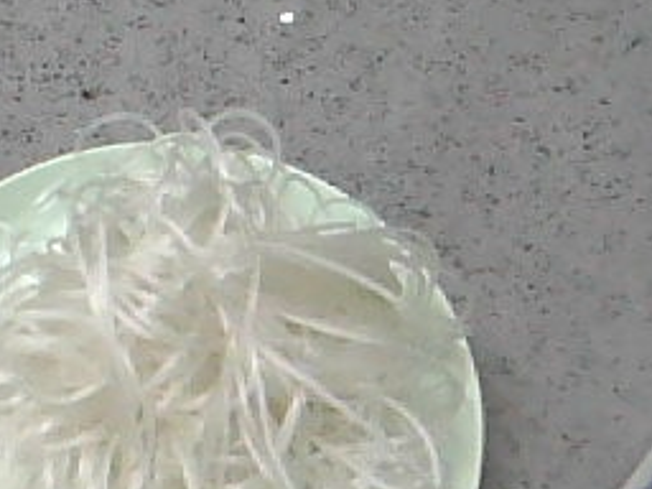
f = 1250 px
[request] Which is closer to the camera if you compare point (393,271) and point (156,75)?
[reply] point (393,271)
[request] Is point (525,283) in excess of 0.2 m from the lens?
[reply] yes
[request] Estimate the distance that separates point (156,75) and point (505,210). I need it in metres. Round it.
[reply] 0.13 m
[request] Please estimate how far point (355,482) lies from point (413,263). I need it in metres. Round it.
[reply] 0.08 m
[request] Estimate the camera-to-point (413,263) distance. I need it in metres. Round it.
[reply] 0.39 m
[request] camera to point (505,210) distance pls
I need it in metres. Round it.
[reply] 0.44 m
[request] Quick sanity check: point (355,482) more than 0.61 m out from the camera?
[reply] no
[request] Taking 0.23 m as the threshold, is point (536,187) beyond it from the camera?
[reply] yes
